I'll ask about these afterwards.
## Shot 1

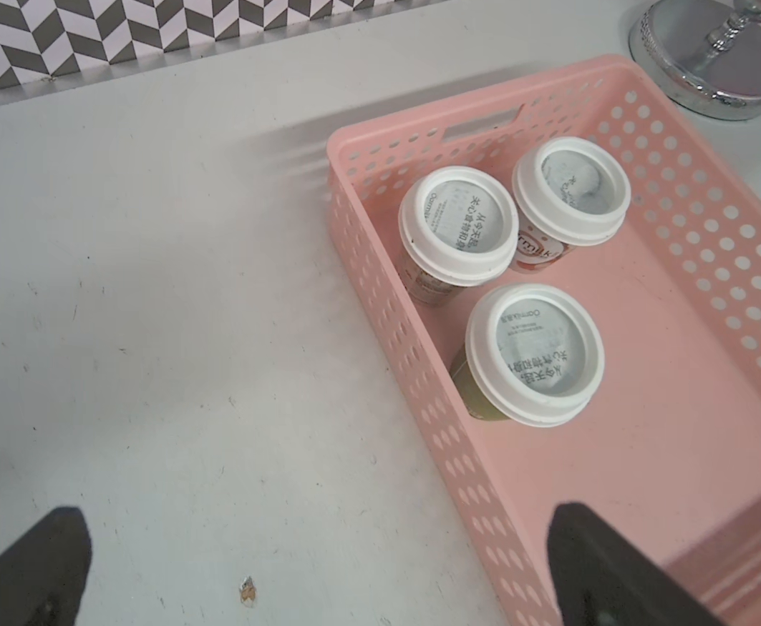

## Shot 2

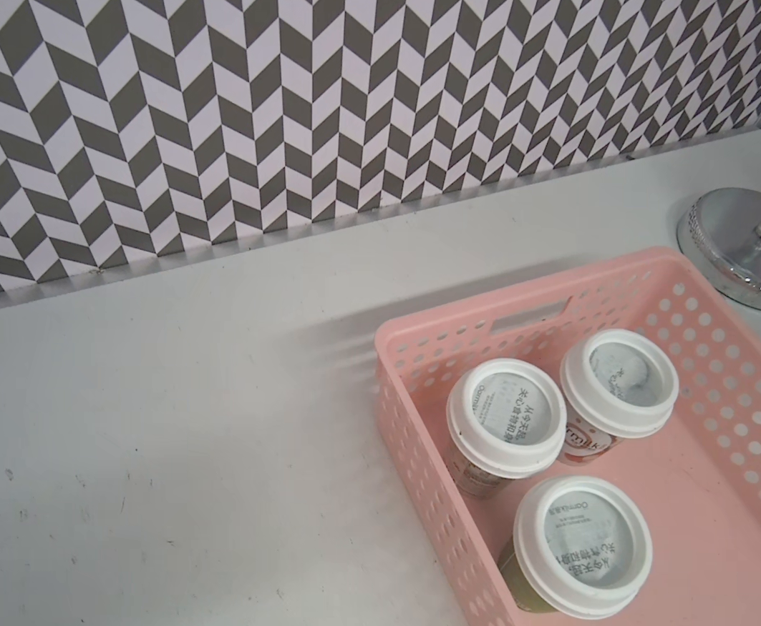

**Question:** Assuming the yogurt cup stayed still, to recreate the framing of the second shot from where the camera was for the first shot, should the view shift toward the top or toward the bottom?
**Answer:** toward the top

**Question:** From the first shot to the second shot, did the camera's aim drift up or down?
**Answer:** up

